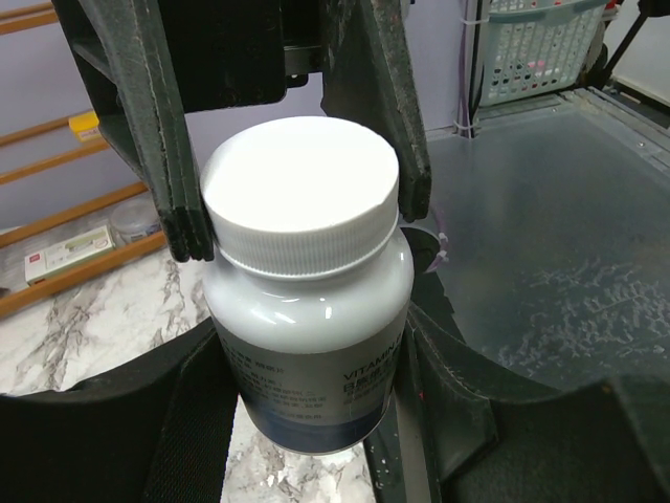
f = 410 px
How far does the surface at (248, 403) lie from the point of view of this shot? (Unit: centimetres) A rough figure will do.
11 centimetres
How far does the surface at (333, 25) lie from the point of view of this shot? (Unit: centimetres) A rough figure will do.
10 centimetres
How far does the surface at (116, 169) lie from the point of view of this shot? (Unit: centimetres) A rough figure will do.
68 centimetres
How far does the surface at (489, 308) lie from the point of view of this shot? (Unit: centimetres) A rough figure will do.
45 centimetres
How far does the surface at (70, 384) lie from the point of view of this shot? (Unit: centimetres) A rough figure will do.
44 centimetres
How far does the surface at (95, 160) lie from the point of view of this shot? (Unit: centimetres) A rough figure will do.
66 centimetres
